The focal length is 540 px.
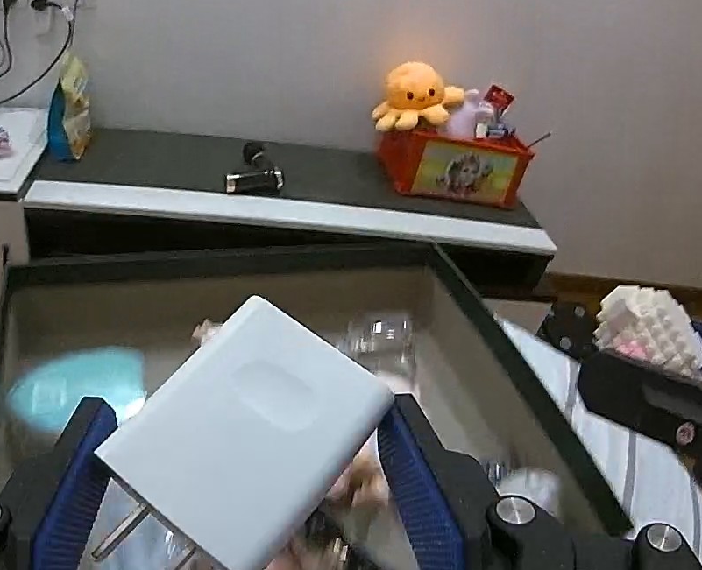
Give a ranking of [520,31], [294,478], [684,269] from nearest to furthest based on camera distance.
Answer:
[294,478] < [520,31] < [684,269]

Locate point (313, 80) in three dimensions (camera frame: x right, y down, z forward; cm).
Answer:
(-7.9, -49.4, 124.0)

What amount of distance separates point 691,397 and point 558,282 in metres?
1.835

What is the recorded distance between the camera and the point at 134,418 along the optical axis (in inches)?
3.73

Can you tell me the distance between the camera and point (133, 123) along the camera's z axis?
120.2 centimetres

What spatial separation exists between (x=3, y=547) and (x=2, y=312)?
0.211m

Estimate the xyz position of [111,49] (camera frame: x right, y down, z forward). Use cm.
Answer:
(-53.6, -55.3, 107.8)

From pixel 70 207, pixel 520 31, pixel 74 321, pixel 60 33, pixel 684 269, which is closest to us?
pixel 74 321

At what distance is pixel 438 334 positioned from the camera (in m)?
0.372

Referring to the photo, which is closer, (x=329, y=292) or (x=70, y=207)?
(x=329, y=292)

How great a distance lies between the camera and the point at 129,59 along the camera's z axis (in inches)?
43.48

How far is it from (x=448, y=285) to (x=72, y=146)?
0.971 meters

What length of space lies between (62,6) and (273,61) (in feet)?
1.688

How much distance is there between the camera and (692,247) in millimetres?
1914

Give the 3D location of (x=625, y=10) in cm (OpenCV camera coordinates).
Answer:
(82.6, -75.0, 125.8)

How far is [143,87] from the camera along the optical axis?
45.54 inches

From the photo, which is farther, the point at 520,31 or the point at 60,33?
the point at 520,31

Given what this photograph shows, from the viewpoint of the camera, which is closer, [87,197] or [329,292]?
[329,292]

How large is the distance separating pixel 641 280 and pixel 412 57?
134.7cm

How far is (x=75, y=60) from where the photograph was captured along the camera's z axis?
3.231 ft

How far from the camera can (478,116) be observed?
4.002ft

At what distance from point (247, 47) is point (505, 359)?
107.9 centimetres

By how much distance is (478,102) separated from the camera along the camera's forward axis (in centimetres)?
121.9
